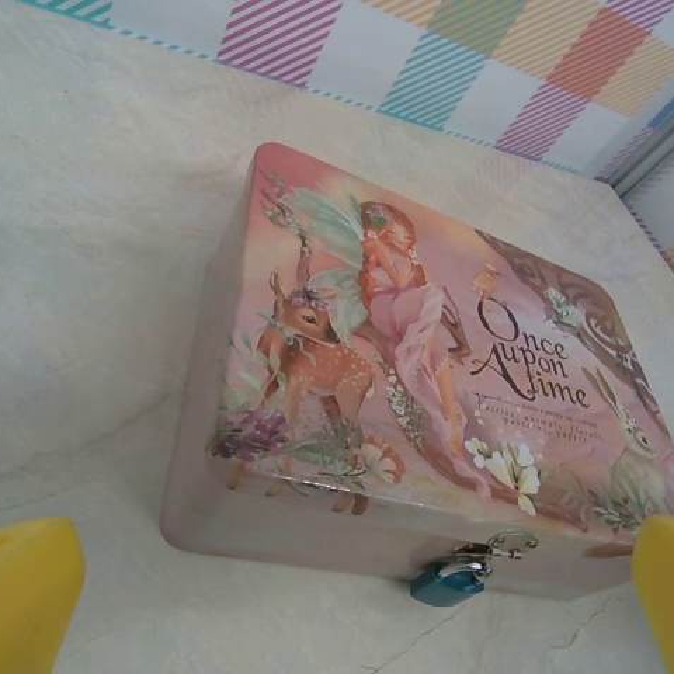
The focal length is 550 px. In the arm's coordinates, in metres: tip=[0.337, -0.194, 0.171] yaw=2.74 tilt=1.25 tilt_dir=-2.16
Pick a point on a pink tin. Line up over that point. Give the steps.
Pink tin: at (412, 389)
Where the gripper would land: below the image
Offset right in the image ≈ 0.061 m
Offset up in the image ≈ 0.097 m
Image right, in the arm's axes = (cos(yaw), sin(yaw)) = (cos(2.74), sin(2.74)) = (-0.920, 0.391)
Image up, in the arm's axes = (-sin(yaw), cos(yaw)) = (-0.391, -0.920)
Move = offset right × image right + offset up × image up = 0.061 × (-0.920, 0.391) + 0.097 × (-0.391, -0.920) = (-0.094, -0.065) m
New position = tip + move = (0.337, -0.194) + (-0.094, -0.065) = (0.243, -0.259) m
Distance to move = √((-0.094)² + (-0.065)²) = 0.114 m
Lined up to begin with (within 0.02 m)? 0.114 ≥ 0.02, so no
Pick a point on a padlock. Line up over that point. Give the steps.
Padlock: at (455, 576)
Where the gripper would land: below the image
Offset right in the image ≈ 0.108 m
Offset up in the image ≈ 0.046 m
Image right, in the arm's axes = (cos(yaw), sin(yaw)) = (cos(2.74), sin(2.74)) = (-0.920, 0.391)
Image up, in the arm's axes = (-sin(yaw), cos(yaw)) = (-0.391, -0.920)
Move = offset right × image right + offset up × image up = 0.108 × (-0.920, 0.391) + 0.046 × (-0.391, -0.920) = (-0.117, 0.000) m
New position = tip + move = (0.337, -0.194) + (-0.117, 0.000) = (0.220, -0.194) m
Distance to move = √((-0.117)² + 0.000²) = 0.117 m
Lined up to begin with (within 0.02 m)? 0.117 ≥ 0.02, so no
